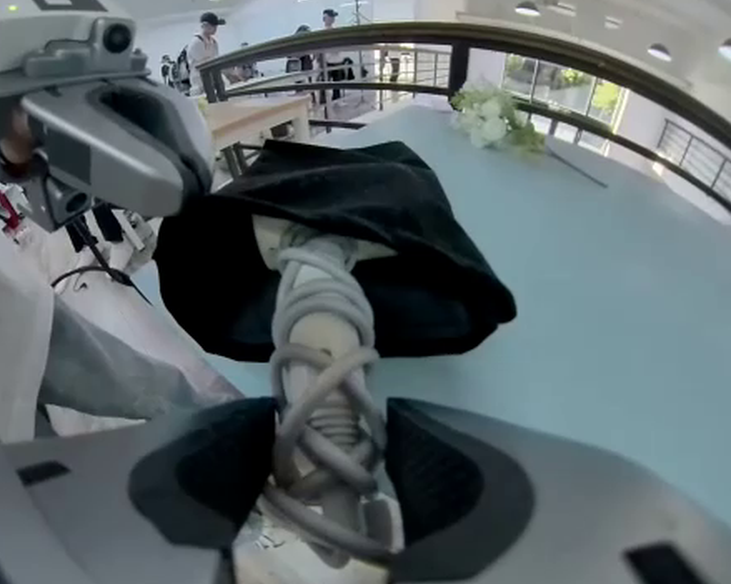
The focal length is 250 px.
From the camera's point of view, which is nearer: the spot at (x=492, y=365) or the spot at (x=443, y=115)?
spot at (x=492, y=365)
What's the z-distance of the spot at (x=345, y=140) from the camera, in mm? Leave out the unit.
435
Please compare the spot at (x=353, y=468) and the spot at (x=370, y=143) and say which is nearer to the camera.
spot at (x=353, y=468)
